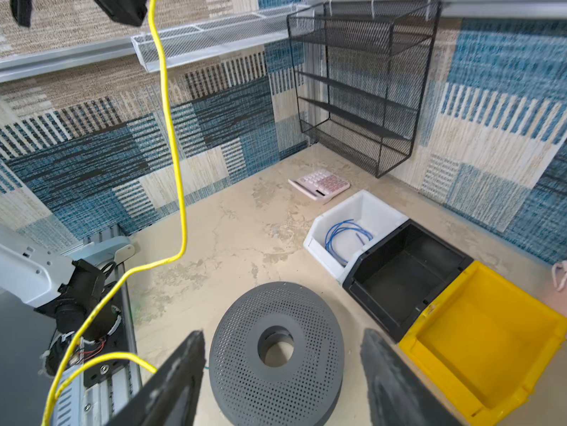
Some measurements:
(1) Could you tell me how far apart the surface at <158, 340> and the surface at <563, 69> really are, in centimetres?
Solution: ~79.8 centimetres.
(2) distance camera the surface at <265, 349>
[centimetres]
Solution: ~39.9 centimetres.
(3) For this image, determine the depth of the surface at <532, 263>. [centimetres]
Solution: ~46.4 centimetres.
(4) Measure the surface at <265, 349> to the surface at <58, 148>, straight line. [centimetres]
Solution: ~63.2 centimetres.
